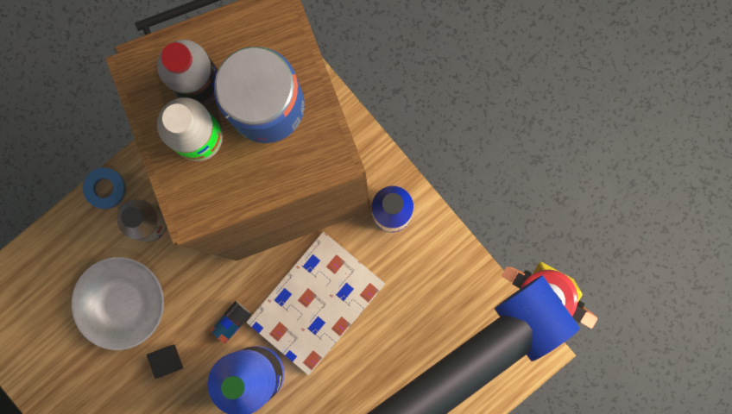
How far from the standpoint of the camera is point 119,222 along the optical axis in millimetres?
1863

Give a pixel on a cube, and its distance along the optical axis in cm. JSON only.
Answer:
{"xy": [165, 361], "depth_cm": 191.0}

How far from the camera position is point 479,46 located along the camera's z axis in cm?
268.3

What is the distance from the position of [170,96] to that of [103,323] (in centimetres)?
64.8

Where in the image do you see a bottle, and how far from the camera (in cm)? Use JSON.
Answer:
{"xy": [187, 71], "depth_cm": 127.9}

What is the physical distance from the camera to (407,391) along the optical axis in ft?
4.492

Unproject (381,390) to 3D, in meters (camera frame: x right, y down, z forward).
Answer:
(0.025, 0.286, 1.942)

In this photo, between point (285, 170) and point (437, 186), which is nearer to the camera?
point (285, 170)

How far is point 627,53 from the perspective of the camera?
2.677 meters

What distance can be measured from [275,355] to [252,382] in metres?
0.244

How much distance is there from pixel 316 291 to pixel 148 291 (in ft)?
0.863

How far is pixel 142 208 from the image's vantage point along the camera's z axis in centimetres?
185.6

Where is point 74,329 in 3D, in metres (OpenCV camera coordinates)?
(-0.458, 0.192, 1.956)

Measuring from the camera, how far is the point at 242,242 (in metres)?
1.672

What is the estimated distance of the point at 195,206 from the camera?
4.595ft

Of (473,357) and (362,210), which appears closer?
(473,357)

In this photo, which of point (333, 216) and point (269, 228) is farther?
point (333, 216)

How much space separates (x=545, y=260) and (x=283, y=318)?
2.876 feet

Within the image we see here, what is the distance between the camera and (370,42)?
2687mm
